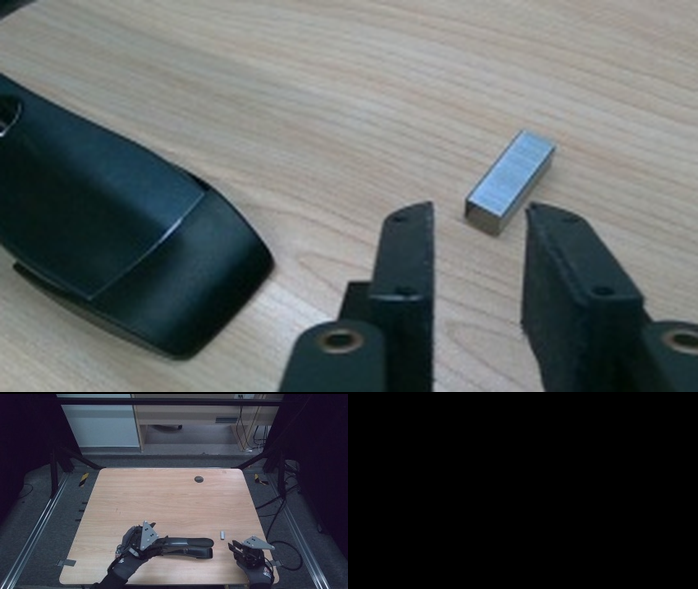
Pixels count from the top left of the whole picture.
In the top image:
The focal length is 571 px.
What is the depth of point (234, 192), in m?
0.185
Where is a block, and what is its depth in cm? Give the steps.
Location: (508, 178)
Edge pixels: (491, 168), (527, 195)
Size in the image = sqrt((527 - 491)**2 + (195 - 168)**2) = 45 px
True size ~ 1.4 cm
Distance from the camera = focal length * true size / size in the image = 571 * 1.4 / 45 = 17.8 cm
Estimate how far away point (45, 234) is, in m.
0.159
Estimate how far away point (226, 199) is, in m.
0.166
